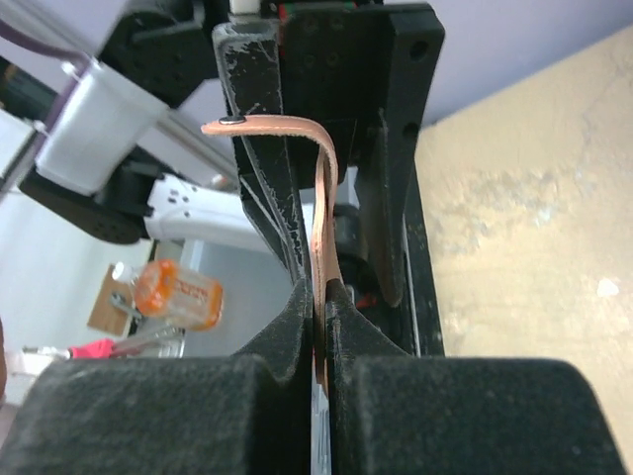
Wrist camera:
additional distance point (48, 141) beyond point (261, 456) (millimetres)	290
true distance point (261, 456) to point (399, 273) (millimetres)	161
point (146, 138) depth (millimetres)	692
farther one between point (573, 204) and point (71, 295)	point (71, 295)
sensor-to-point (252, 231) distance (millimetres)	433
